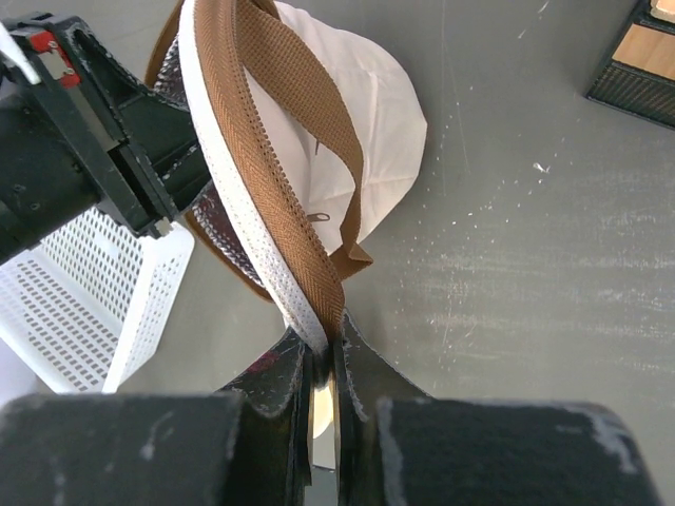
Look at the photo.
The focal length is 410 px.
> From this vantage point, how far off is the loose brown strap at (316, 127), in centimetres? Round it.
19 cm
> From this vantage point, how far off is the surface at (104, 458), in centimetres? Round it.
3 cm
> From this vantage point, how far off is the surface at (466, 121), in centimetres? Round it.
35 cm
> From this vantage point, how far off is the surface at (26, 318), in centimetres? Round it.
54 cm
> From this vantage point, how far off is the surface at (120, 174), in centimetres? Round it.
19 cm
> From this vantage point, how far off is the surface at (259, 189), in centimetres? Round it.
9 cm
